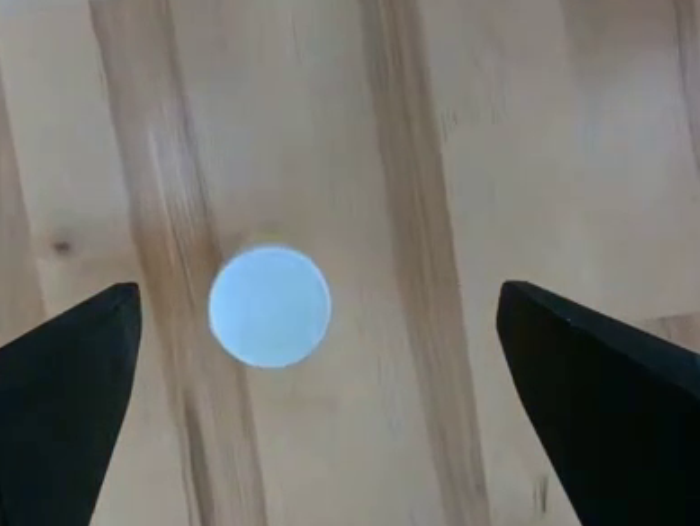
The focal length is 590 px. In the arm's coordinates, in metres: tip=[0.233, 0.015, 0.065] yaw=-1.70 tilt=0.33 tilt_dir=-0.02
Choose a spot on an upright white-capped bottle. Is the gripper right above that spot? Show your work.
Upright white-capped bottle: at (269, 307)
Spot straight below the gripper: (332, 298)
Offset right in the image ≈ -0.013 m
Offset up in the image ≈ -0.002 m
Image right, in the arm's axes = (cos(yaw), sin(yaw)) = (cos(-1.70), sin(-1.70)) = (-0.129, -0.992)
Image up, in the arm's axes = (-sin(yaw), cos(yaw)) = (0.992, -0.129)
Move = offset right × image right + offset up × image up = -0.013 × (-0.129, -0.992) + (-0.002) × (0.992, -0.129) = (0.000, 0.013) m
Goal = tip + move = (0.233, 0.015) + (0.000, 0.013) = (0.233, 0.028) m
Length of the move = √(0.000² + 0.013²) = 0.013 m
Lined up (within 0.02 m)? 0.013 < 0.02, so yes
